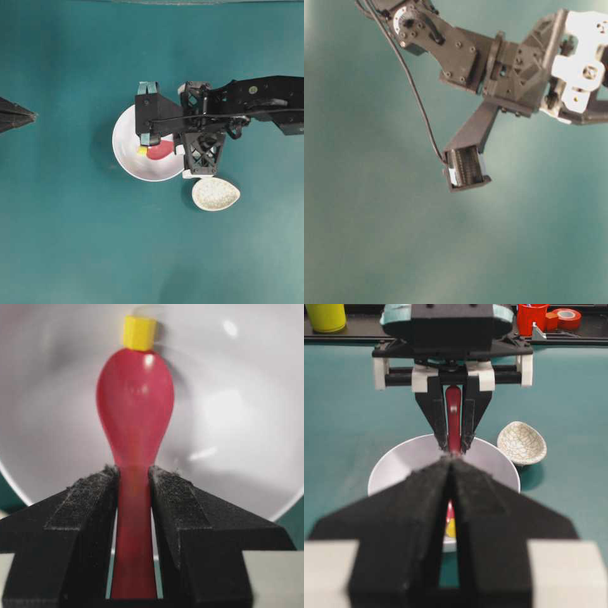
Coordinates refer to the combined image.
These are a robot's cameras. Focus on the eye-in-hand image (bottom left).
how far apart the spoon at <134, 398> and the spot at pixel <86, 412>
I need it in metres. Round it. 0.04
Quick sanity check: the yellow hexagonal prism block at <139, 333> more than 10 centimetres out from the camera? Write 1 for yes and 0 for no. 1
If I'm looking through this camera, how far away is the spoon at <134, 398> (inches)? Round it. 7
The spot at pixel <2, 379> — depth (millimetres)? 177
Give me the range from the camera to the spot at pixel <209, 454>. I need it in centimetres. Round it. 22
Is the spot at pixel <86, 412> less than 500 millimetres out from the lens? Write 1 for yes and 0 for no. 1
